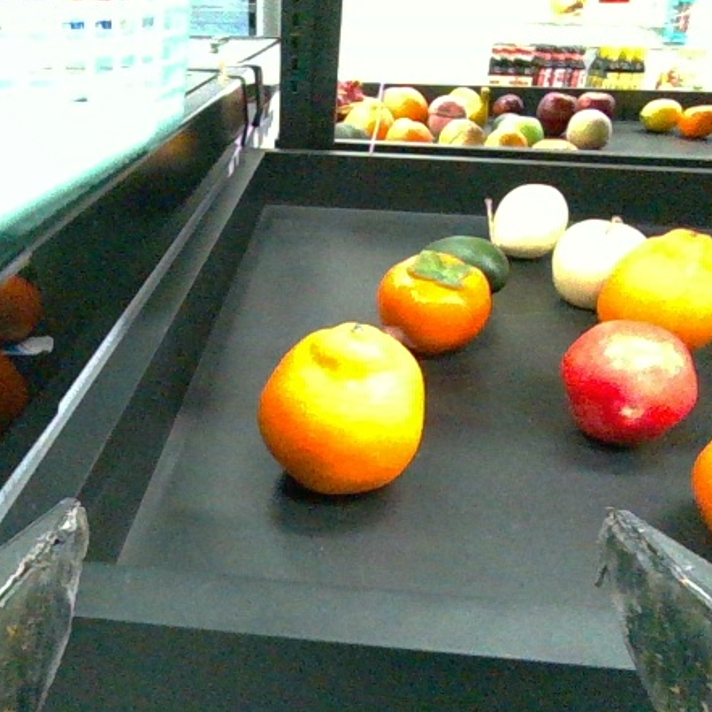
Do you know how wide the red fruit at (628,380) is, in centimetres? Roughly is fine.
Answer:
8 centimetres
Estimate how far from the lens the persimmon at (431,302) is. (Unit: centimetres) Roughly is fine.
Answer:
49 centimetres
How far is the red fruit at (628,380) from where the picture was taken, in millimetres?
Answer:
381 millimetres
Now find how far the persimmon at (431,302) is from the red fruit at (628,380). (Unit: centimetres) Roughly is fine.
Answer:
16 centimetres
